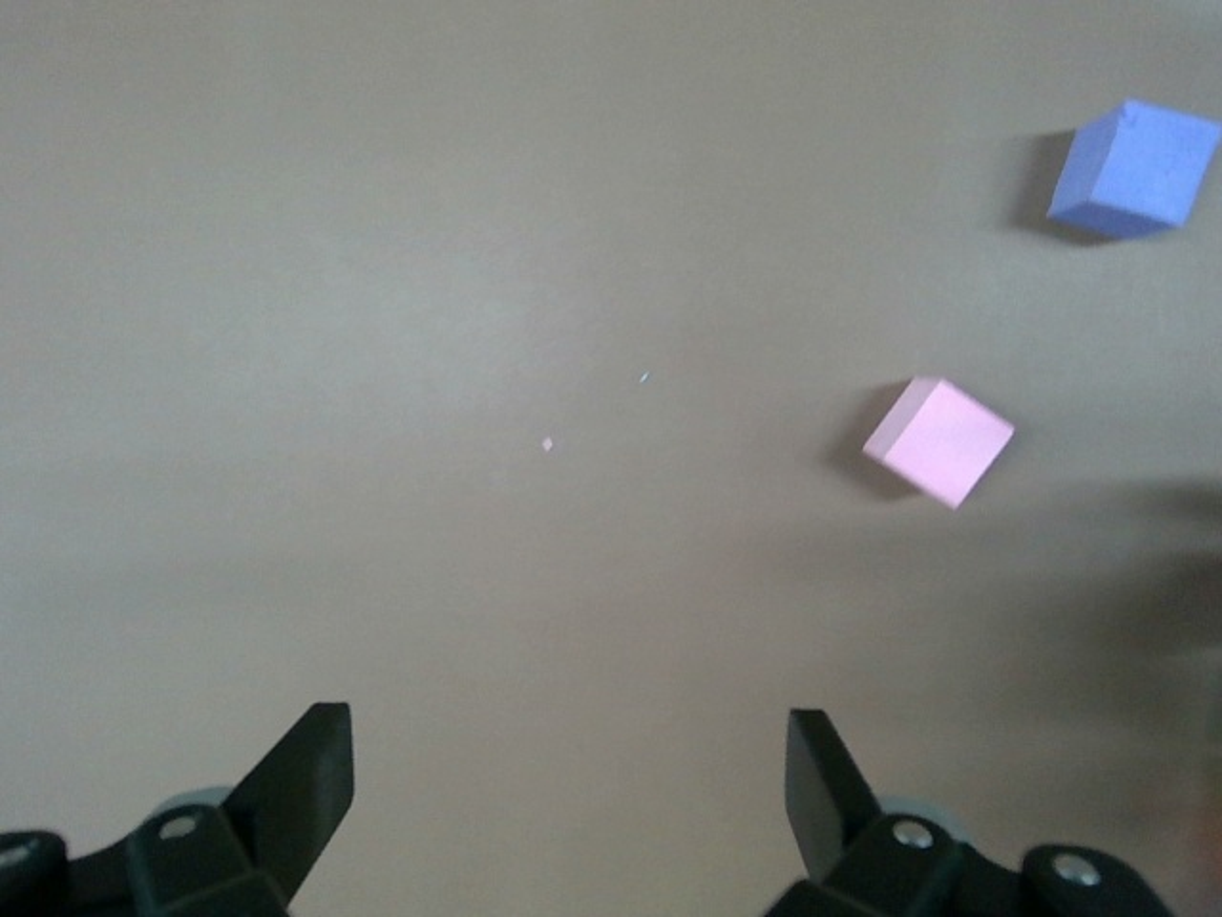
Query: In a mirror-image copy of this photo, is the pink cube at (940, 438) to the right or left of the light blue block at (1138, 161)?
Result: right
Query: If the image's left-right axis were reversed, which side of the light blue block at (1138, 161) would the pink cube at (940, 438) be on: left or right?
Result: right
